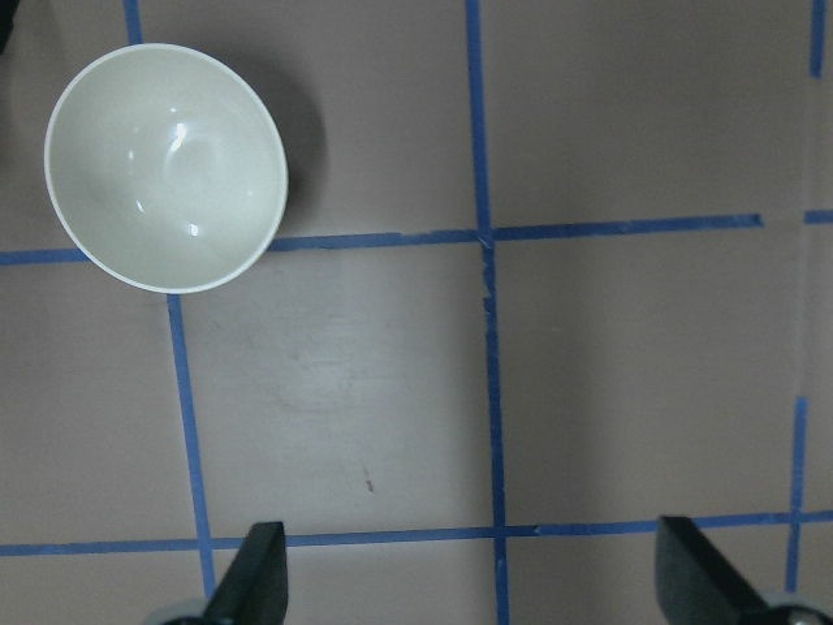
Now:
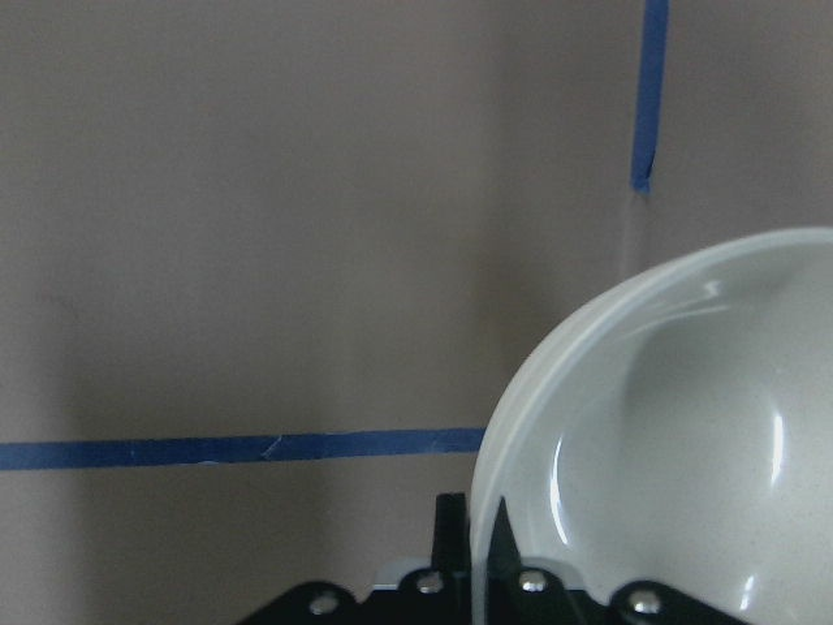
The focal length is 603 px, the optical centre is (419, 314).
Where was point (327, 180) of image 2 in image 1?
[656, 89]
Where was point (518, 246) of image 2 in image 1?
[754, 116]
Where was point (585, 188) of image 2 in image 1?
[790, 82]
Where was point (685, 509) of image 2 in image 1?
out of view
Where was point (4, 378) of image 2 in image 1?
[507, 196]
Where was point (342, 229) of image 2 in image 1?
[663, 113]
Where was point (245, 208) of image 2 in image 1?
[616, 107]
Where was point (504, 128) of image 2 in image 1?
[746, 54]
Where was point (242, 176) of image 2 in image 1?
[615, 91]
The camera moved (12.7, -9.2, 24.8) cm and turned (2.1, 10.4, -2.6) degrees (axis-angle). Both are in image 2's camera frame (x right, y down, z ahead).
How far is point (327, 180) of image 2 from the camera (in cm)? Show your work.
In image 1: (656, 89)
Lens distortion: small
With the camera's turn undone = (656, 89) rotated by (-2.1, -10.4, 2.6) degrees = (543, 133)
Parallax in x = 543 - 327 = 216 px
Pixels from centre = 543 - 419 = 124 px
Depth = (focal length * move right - pixels from centre * move ahead) / parallax = (603 * 12.7 - 124 * 24.8) / 216 = (7658.1 - 3075.2) / 216 = 4582.9 / 216 = 21.2 cm
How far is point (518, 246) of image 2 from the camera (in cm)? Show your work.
In image 1: (754, 116)
Lens distortion: small
With the camera's turn undone = (754, 116) rotated by (-2.1, -10.4, 2.6) degrees = (627, 166)
Parallax in x = 627 - 518 = 109 px
Pixels from centre = 627 - 419 = 208 px
Depth = (focal length * move right - pixels from centre * move ahead) / parallax = (603 * 12.7 - 208 * 24.8) / 109 = (7658.1 - 5158.4) / 109 = 2499.7 / 109 = 22.9 cm
